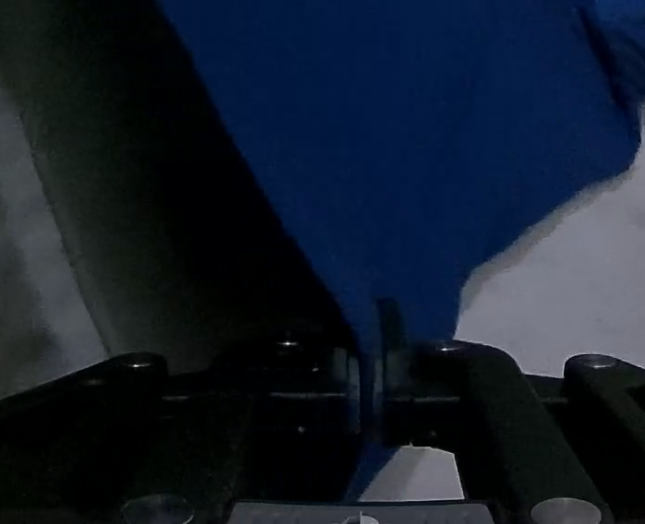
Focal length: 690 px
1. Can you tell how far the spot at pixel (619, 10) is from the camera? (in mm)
The camera is 438 millimetres from the spot at pixel (619, 10).
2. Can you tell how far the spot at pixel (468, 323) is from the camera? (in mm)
The camera is 264 millimetres from the spot at pixel (468, 323).
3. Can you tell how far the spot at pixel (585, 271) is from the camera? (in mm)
The camera is 336 millimetres from the spot at pixel (585, 271).
